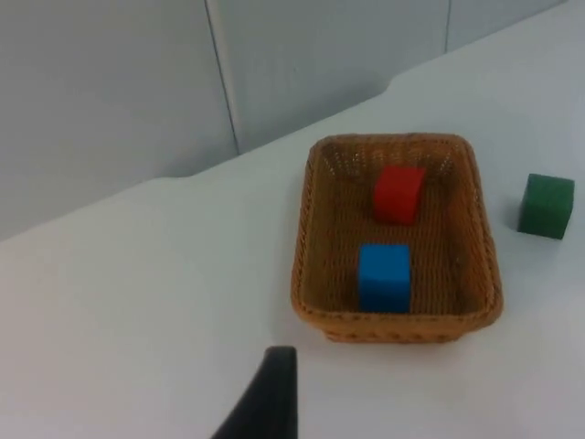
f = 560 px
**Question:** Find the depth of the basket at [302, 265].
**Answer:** Approximately 559 mm.

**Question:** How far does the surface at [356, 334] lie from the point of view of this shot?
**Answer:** Approximately 540 mm.

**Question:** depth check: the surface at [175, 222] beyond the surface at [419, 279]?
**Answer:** Yes.

